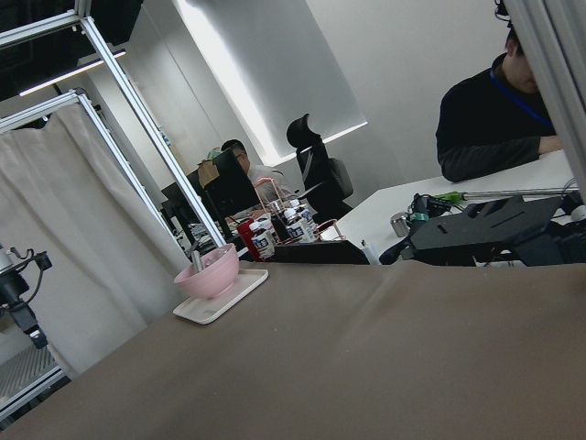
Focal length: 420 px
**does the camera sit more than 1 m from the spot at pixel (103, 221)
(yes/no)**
Yes.

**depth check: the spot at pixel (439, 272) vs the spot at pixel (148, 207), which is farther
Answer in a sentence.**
Of the spot at pixel (439, 272) and the spot at pixel (148, 207), the one with the larger depth is the spot at pixel (148, 207).

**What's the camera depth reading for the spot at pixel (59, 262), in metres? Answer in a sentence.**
The estimated depth of the spot at pixel (59, 262) from the camera is 1.8 m.

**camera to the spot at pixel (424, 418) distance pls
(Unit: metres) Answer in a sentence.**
Seen from the camera, the spot at pixel (424, 418) lies at a depth of 0.4 m.

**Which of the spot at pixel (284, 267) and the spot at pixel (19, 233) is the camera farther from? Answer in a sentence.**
Between the spot at pixel (284, 267) and the spot at pixel (19, 233), the object deeper in the scene is the spot at pixel (19, 233).

